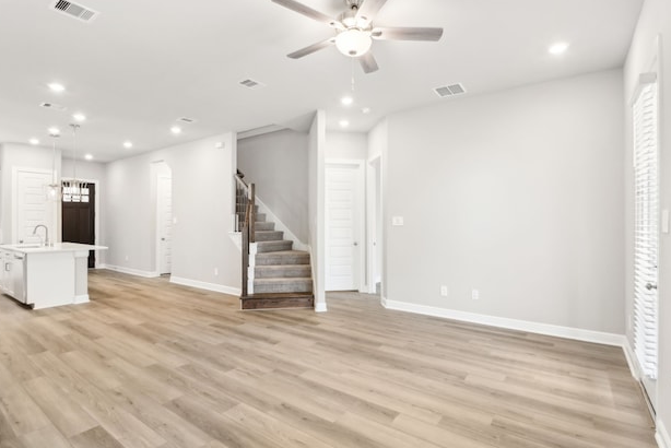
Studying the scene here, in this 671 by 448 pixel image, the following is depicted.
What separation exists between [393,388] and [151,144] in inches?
288

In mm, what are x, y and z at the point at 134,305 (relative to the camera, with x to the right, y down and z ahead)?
(-3133, 1273, 5530)

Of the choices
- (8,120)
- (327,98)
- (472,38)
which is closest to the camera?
(472,38)

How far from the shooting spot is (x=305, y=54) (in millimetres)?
2939

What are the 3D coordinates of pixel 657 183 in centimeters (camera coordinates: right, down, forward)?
(206, -26, 229)

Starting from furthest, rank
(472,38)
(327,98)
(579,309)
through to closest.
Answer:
(327,98)
(579,309)
(472,38)

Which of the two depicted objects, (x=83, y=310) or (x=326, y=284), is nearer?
(x=83, y=310)

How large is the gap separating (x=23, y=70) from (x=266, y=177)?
4117 millimetres

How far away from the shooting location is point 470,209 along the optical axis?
4.66 metres

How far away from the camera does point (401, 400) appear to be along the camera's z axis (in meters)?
2.57

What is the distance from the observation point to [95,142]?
7.43 meters

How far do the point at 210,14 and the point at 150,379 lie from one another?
118 inches

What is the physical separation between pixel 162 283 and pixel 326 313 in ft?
14.2

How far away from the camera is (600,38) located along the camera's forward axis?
127 inches

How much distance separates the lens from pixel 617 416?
2.37 meters

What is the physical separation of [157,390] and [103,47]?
3.18 metres

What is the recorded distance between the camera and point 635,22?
2.98 metres

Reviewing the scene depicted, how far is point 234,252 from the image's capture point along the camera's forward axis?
6516mm

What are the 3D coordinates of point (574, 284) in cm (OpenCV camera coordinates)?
(266, 68, 397)

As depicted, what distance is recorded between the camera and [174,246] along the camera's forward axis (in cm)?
774

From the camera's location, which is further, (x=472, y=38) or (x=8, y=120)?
(x=8, y=120)

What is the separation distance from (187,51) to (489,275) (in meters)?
4.25

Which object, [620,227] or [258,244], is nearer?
[620,227]
